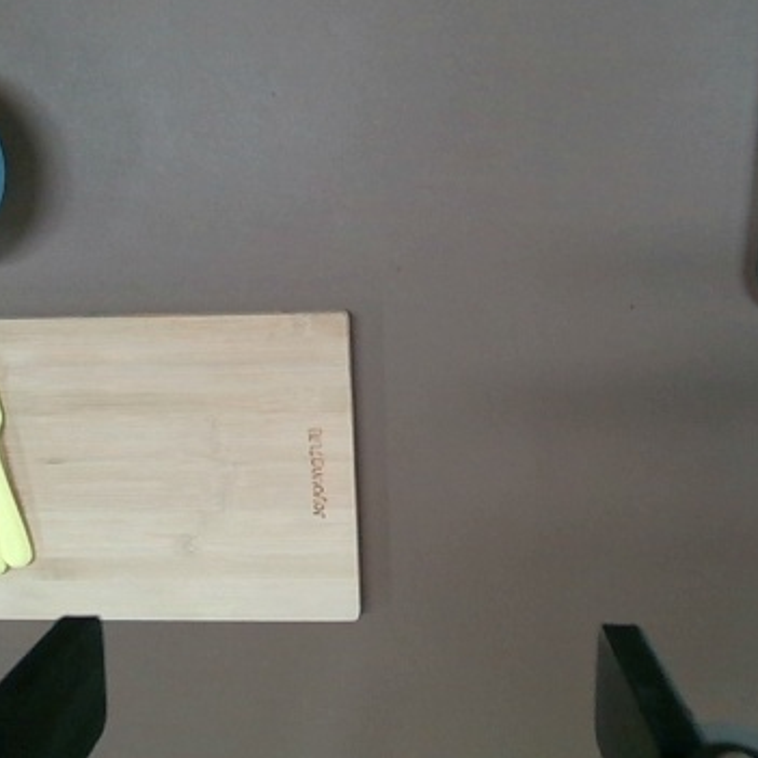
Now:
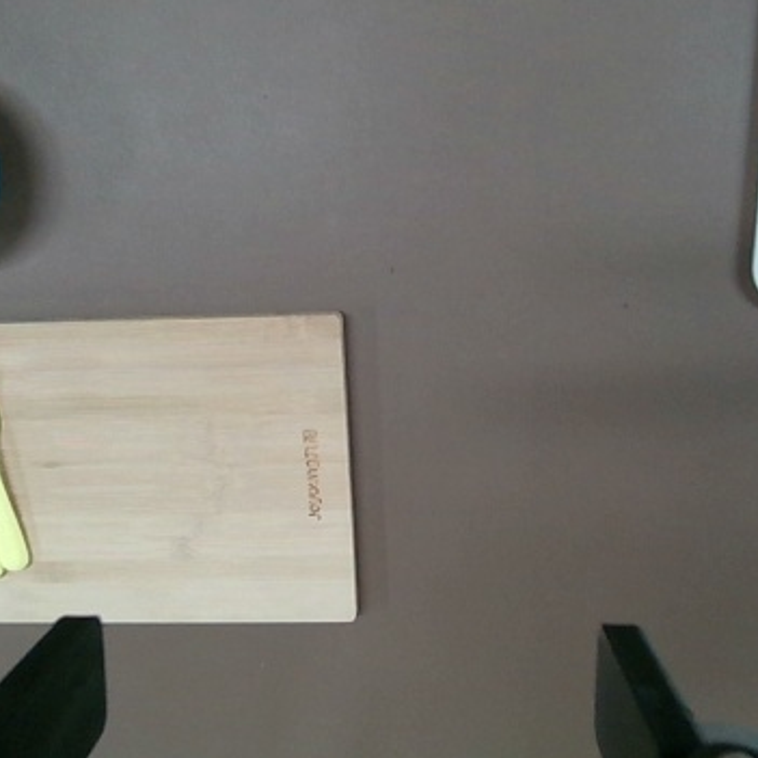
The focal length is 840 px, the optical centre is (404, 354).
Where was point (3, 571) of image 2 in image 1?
[6, 567]
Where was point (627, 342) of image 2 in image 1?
[633, 343]
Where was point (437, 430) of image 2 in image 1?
[442, 430]
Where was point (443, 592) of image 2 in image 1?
[447, 592]
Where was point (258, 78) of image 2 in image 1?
[266, 75]
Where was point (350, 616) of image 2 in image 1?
[354, 615]
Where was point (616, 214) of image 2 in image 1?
[624, 215]
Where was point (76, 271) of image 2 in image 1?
[82, 267]
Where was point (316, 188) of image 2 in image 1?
[323, 186]
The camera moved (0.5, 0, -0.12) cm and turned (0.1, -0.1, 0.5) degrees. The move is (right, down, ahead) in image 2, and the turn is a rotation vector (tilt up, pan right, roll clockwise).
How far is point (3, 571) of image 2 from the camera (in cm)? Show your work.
In image 1: (6, 567)
Lens distortion: small
Without the rotation = (6, 567) rotated by (-0.1, 0.1, -0.5) degrees = (9, 572)
Shift in x = 9 - 3 = 6 px, too small to triangulate
Estimated depth ~ 63.5 cm
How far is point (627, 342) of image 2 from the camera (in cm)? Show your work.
In image 1: (633, 343)
Lens distortion: small
Without the rotation = (633, 343) rotated by (-0.1, 0.1, -0.5) degrees = (634, 342)
Shift in x = 634 - 627 = 7 px, too small to triangulate
Estimated depth ~ 59.9 cm
